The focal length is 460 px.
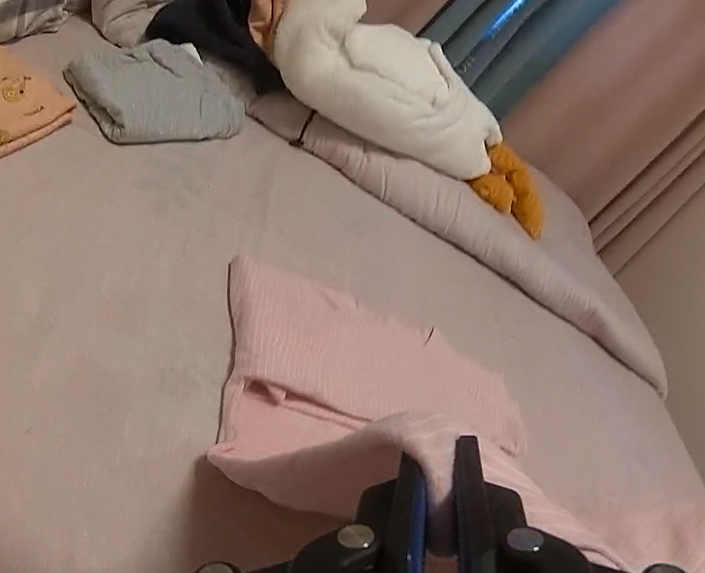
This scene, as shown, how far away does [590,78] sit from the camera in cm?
131.8

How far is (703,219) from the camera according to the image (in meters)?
1.425

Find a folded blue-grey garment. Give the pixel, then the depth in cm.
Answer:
(157, 97), 53.2 cm

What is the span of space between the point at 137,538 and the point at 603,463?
639mm

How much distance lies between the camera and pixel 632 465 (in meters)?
0.630

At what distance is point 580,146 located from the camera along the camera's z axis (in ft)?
4.820

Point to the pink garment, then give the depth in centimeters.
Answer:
(328, 353), 43.0 centimeters

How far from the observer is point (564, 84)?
1.348 meters

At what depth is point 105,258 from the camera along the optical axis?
356 mm

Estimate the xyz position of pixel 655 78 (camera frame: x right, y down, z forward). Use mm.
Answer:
(1043, -805, 1267)

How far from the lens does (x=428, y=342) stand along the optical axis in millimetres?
544

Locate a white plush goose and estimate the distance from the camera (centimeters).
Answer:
[372, 71], 65.7 centimeters

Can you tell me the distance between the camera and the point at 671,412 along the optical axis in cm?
125.0

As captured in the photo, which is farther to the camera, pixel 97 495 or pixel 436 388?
pixel 436 388

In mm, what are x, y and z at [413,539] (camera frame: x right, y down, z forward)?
(10, 47, 75)

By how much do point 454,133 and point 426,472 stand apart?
2.566 ft

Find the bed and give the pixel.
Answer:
(38, 309)

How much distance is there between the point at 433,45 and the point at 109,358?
29.84 inches

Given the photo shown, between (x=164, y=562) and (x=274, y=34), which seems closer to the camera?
(x=164, y=562)

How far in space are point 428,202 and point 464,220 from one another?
7.6 centimetres

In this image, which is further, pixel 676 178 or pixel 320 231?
pixel 676 178
